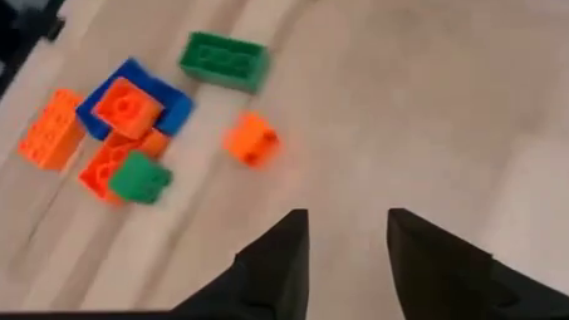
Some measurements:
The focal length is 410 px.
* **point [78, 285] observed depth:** 0.309m
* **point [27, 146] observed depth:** 0.335m
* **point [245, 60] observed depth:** 0.306m
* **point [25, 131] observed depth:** 0.365m
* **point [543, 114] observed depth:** 0.258m
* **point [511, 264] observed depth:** 0.239m
